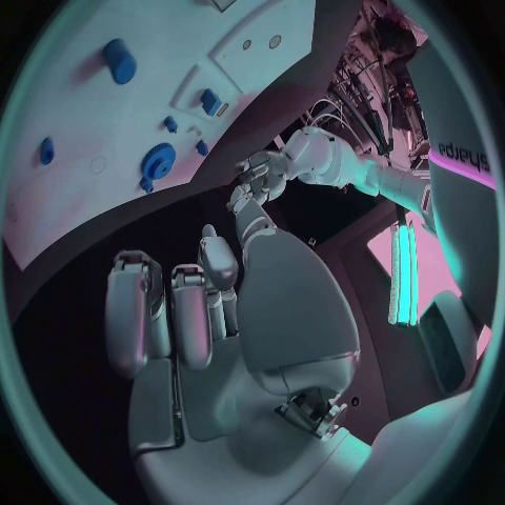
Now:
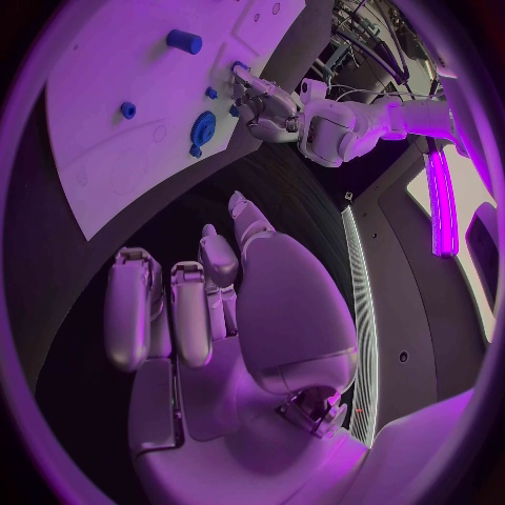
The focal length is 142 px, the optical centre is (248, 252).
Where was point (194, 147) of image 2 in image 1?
[144, 181]
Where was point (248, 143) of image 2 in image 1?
[217, 178]
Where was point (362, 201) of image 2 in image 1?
[324, 249]
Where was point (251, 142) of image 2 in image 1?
[221, 177]
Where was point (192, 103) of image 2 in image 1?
[143, 133]
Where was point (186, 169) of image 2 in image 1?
[137, 200]
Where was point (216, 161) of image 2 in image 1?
[175, 193]
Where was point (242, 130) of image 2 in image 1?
[210, 166]
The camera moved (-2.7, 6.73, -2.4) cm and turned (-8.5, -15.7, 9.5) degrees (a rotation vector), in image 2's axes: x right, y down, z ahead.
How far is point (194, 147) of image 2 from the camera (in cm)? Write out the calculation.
In image 1: (144, 181)
Lens distortion: too large to triangulate
Depth by eye ≈ 24.3 cm
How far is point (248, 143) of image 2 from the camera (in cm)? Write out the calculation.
In image 1: (217, 178)
Lens distortion: too large to triangulate
Depth by eye ≈ 54.2 cm
